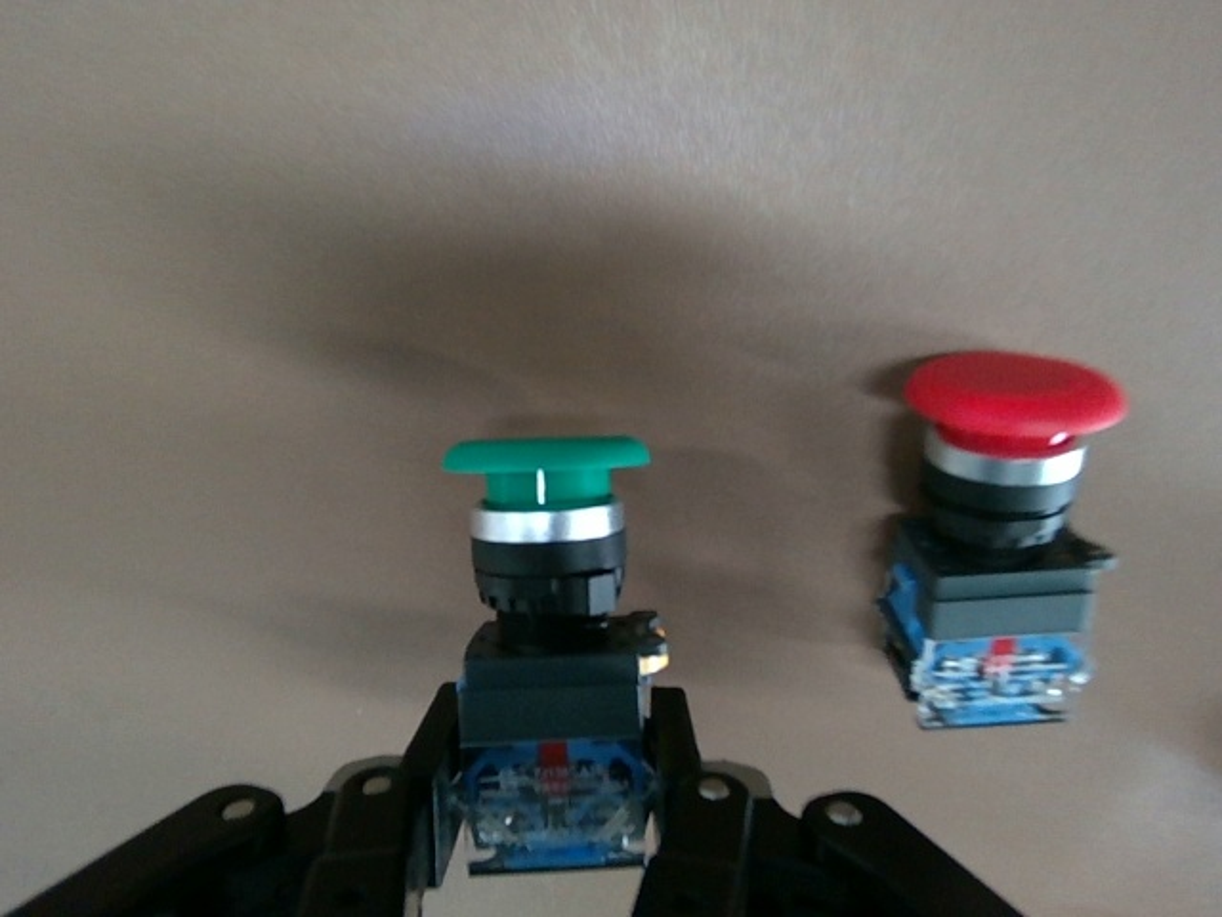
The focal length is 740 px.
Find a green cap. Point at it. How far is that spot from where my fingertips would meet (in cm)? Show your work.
Where the fingertips would meet: at (567, 730), depth ≈ 16.4 cm
Green cap: at (558, 472), depth ≈ 13.6 cm
Forward = object depth − fingertip depth = 13.6 − 16.4 = -2.8 cm
Right of the fingertips ≈ 0.0 cm
Down from the fingertips ≈ -5.8 cm
Straight-line distance = √(forward² + right² + down²) = √((-2.8)² + 0.0² + (-5.8)²) = 6.4 cm
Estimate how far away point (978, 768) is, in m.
0.20
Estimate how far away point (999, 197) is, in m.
0.15
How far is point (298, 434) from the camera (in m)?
0.17
